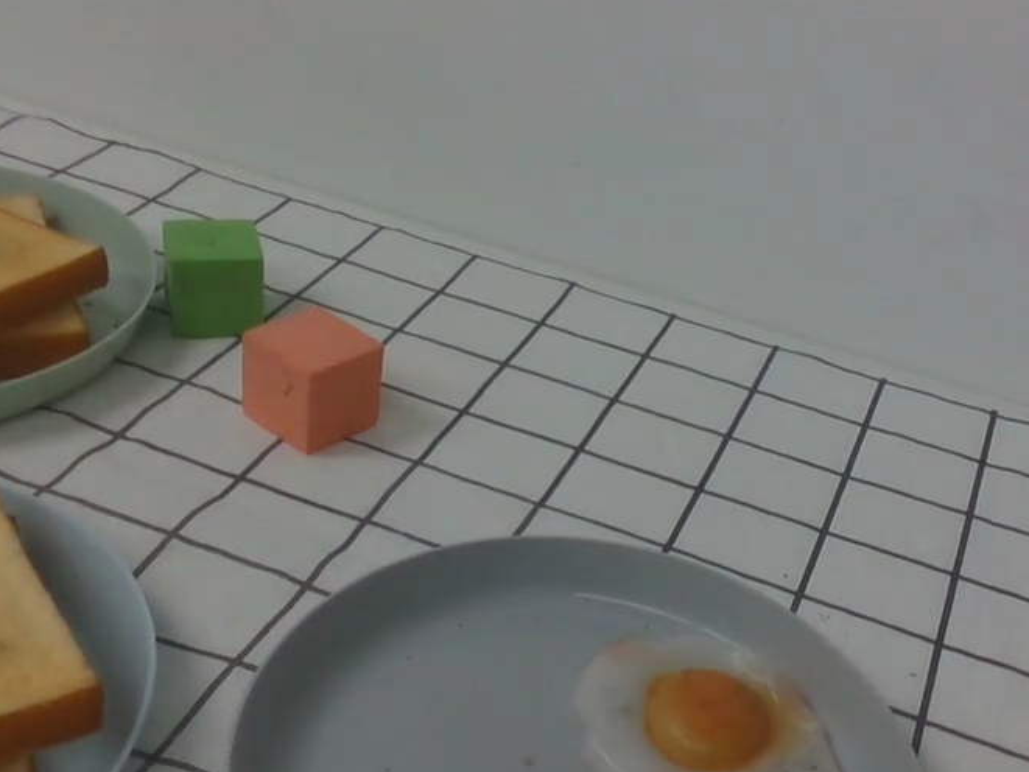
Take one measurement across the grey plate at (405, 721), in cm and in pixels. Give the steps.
True span ≈ 18.8 cm
Edges: (232, 751), (909, 751)
Span in pixels = 909 - 232 = 677 px
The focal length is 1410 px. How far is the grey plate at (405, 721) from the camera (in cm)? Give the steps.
Distance = focal length × true span / span in pixels = 1410 × 18.8 / 677 = 39.2 cm
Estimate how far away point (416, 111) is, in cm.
63.7
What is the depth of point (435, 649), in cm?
43.0
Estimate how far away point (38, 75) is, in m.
0.705
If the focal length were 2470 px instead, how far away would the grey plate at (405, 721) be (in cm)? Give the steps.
Distance = focal length × true span / span in pixels = 2470 × 18.8 / 677 = 68.6 cm
